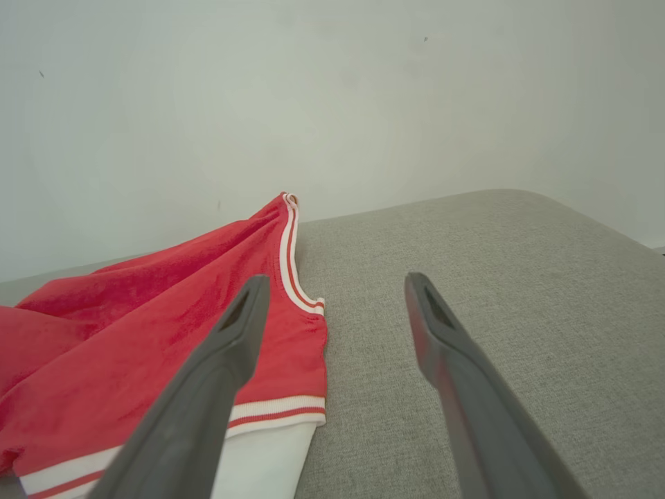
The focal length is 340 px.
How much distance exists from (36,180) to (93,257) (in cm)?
15.1

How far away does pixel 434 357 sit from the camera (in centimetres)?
8.1

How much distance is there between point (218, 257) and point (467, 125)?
49.0 centimetres

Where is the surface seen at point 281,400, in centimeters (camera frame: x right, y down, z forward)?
(-3.0, 9.0, 19.7)

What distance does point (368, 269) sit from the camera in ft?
1.043

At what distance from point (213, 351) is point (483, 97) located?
0.634 meters

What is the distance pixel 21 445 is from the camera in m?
0.170

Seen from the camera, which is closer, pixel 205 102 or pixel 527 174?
pixel 205 102

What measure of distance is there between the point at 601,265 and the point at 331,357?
24.8 cm

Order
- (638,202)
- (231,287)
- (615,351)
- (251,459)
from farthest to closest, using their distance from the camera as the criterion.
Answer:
(638,202), (231,287), (615,351), (251,459)

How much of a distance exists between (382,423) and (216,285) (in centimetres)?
17.1

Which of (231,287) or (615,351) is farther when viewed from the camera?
(231,287)

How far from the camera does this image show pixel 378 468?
16.3 cm

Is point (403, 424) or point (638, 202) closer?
point (403, 424)

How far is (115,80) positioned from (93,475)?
557 millimetres

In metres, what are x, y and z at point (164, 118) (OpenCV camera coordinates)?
(-0.263, -0.206, 0.561)

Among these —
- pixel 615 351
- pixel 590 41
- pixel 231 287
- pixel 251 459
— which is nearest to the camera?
pixel 251 459

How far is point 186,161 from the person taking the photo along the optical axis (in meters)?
0.589

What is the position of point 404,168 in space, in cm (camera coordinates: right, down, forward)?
(13.0, -14.5, 61.4)

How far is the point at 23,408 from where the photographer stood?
0.189 metres

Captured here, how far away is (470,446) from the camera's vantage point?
2.34 inches

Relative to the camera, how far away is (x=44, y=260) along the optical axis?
64.0cm

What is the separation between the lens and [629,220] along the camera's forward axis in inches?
26.60
